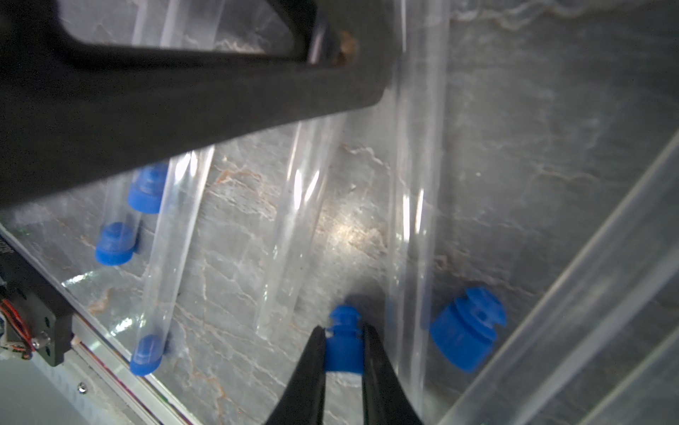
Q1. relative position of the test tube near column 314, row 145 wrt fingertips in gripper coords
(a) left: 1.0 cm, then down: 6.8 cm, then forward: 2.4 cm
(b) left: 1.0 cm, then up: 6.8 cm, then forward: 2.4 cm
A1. (b)

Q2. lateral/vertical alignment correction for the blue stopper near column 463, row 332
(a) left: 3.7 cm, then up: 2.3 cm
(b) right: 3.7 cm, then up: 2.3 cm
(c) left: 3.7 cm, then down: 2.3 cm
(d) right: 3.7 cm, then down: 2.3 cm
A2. (b)

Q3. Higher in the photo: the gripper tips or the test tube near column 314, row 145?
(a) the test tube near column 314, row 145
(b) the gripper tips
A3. (a)

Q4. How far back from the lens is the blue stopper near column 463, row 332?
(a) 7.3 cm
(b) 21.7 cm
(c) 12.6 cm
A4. (a)

